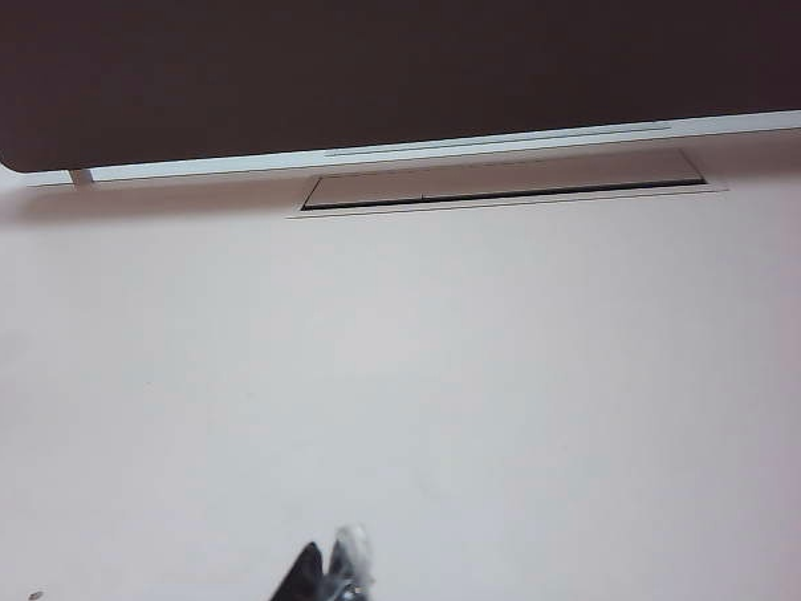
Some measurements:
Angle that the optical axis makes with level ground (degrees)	31
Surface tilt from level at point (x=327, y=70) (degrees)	89
